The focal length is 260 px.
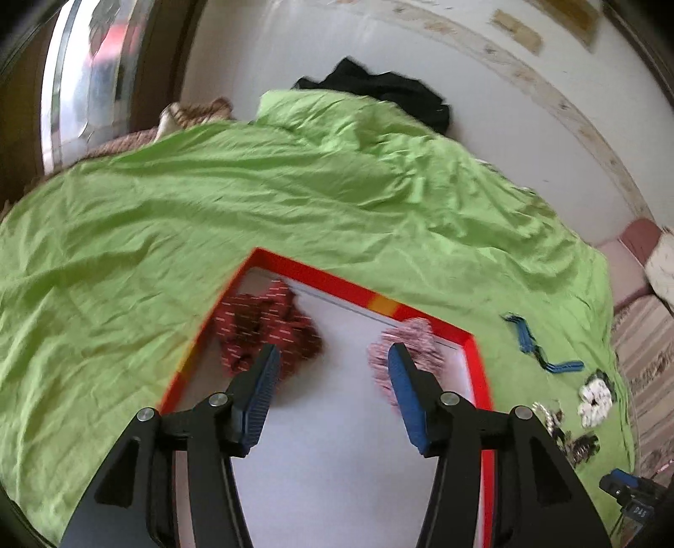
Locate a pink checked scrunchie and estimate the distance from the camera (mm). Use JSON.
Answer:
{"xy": [415, 342], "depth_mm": 218}

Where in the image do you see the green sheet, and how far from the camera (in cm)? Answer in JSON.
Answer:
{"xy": [211, 190], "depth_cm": 31.1}

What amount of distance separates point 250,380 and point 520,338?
43.6 centimetres

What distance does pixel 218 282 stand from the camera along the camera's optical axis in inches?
8.61

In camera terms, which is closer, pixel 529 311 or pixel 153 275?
pixel 153 275

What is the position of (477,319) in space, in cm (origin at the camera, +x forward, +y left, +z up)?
(33.4, -20.8, -5.6)

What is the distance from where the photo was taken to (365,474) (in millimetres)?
145

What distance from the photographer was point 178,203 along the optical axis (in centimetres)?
24.9

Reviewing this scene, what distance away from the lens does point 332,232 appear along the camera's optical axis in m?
0.350

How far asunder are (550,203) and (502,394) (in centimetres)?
78.6

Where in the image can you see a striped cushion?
[645, 337]

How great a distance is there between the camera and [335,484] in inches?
5.30

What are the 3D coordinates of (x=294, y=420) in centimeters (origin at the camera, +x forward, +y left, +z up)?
(16.0, 2.9, -9.6)

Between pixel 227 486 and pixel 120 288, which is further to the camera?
pixel 120 288

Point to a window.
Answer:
[84, 76]

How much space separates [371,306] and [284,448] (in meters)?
0.159

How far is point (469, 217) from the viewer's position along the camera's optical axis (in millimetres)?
457

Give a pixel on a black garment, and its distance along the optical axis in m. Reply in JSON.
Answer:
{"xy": [379, 91], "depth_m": 0.492}

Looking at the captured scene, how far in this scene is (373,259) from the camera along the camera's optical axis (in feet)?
1.124

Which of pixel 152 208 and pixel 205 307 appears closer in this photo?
pixel 205 307

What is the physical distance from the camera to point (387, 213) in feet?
1.496

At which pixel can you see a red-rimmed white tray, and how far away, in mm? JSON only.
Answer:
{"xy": [371, 297], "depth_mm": 252}

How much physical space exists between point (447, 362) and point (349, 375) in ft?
0.407
